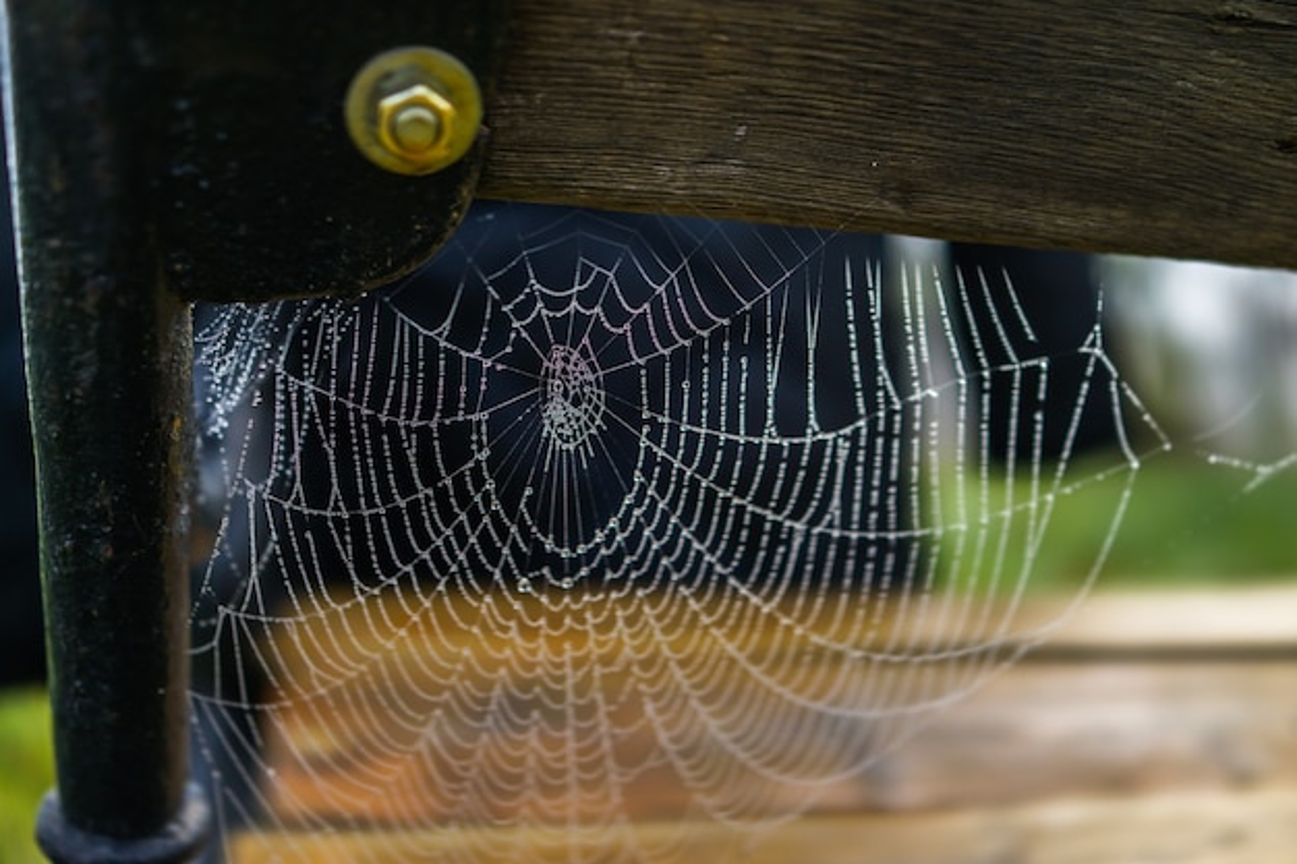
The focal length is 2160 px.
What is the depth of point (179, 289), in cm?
39.7
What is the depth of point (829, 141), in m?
0.409
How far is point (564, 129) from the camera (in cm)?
40.1
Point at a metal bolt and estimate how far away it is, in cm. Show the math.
Pixel: (413, 110)
Endpoints: (347, 114), (481, 106)
Apparent size = sqrt((481 - 347)^2 + (114 - 106)^2) = 134 px
Physical size ≈ 2.4 cm
Depth = focal length * physical size / apparent size = 2160 * 2.4 / 134 = 38.7 cm
